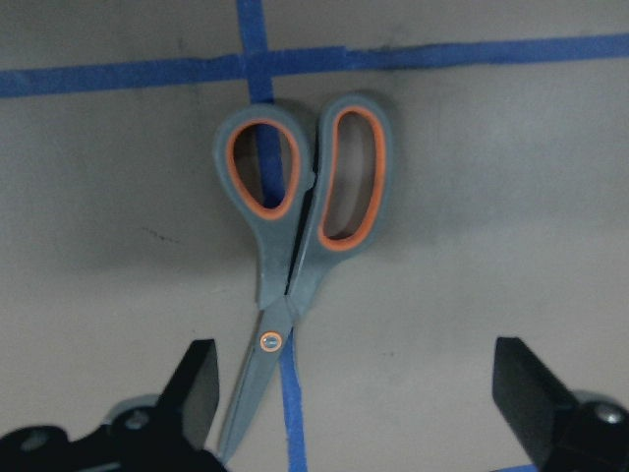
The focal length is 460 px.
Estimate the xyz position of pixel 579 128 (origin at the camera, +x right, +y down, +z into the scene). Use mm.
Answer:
(121, -50, 216)

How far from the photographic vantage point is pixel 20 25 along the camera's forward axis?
0.176 m

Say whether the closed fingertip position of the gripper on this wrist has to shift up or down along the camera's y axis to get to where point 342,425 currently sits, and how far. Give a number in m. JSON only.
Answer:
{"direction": "down", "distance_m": 0.064}

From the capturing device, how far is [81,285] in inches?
8.18

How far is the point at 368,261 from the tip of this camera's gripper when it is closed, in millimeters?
69

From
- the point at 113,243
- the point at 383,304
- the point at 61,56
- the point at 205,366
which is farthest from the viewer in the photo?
the point at 383,304

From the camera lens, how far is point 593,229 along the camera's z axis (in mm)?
232

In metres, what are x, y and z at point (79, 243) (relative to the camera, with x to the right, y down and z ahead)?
(-0.107, 0.004, 0.203)

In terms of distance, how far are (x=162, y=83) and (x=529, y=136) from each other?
0.164m

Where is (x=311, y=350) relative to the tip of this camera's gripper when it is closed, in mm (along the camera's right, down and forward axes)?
(-17, 20, 73)

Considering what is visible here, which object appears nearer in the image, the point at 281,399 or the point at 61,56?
the point at 61,56

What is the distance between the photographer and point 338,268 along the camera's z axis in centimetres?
22.1

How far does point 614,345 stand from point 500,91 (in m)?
0.158

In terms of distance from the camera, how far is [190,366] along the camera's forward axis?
0.413ft

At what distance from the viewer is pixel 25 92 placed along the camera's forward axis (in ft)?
0.598

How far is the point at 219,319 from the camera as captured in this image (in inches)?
8.71

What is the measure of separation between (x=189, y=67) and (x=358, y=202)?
0.092 metres

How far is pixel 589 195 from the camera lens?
22.6 cm

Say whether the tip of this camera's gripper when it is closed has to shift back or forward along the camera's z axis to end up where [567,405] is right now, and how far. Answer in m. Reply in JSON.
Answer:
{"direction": "back", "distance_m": 0.053}

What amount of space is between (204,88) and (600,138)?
0.602ft

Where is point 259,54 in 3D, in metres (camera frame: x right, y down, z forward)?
(-0.026, -0.074, 0.190)

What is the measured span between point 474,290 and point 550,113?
9.2 cm

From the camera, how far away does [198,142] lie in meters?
0.197

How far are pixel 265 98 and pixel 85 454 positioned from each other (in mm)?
146

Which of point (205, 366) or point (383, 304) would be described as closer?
point (205, 366)

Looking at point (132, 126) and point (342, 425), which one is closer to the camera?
point (132, 126)

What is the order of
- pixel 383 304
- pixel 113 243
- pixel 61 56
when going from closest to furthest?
pixel 61 56
pixel 113 243
pixel 383 304
